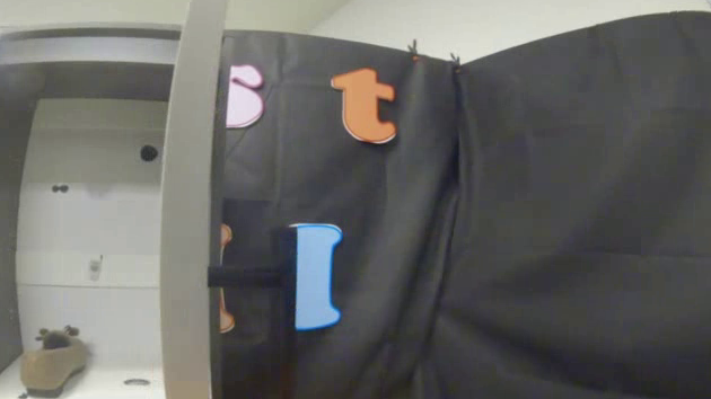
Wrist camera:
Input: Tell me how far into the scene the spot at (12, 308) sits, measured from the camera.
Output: 16.9 in
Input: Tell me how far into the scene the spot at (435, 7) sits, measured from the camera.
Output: 60.5 in
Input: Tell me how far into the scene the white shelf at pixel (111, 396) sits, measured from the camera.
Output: 14.1 in
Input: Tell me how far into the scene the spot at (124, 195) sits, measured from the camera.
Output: 24.9 in
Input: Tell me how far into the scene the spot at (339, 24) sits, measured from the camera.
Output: 94.0 in
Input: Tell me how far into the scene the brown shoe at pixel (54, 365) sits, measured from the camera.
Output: 12.8 in
